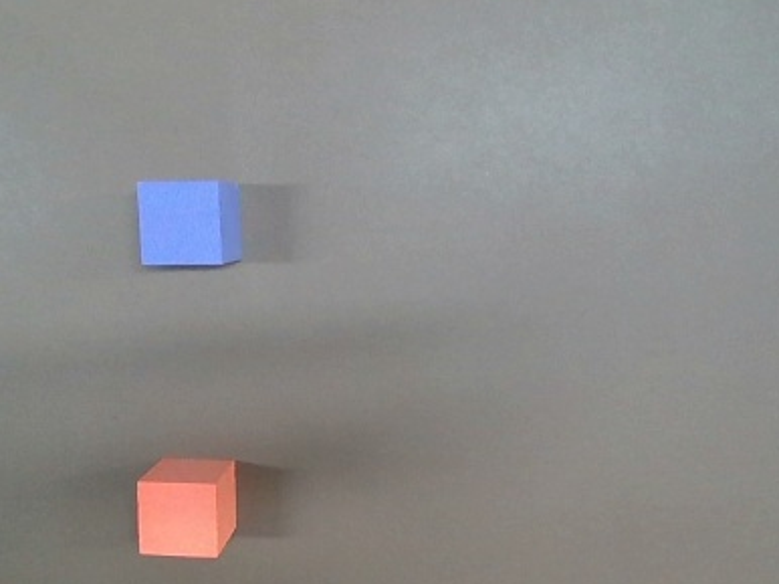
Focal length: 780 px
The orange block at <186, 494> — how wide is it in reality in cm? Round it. 7
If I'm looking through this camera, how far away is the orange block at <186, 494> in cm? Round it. 60
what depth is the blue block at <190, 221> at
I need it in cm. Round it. 56
